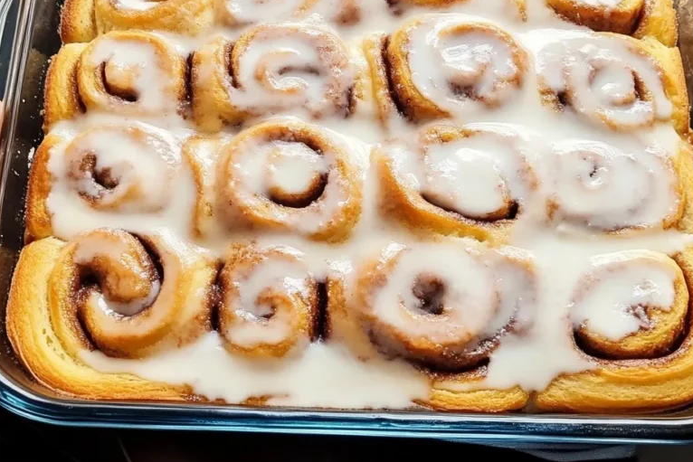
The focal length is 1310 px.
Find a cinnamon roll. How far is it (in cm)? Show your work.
Pixel: (107, 308)
Opposite edges: (6, 330), (213, 284)
Size in the image = √((213 − 6)² + (330 − 284)²) = 212 px
True size ≈ 9.0 cm
Distance = focal length × true size / size in the image = 1310 × 9.0 / 212 = 55.6 cm
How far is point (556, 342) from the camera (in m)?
0.551
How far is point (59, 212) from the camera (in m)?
0.577
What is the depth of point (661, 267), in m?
0.563
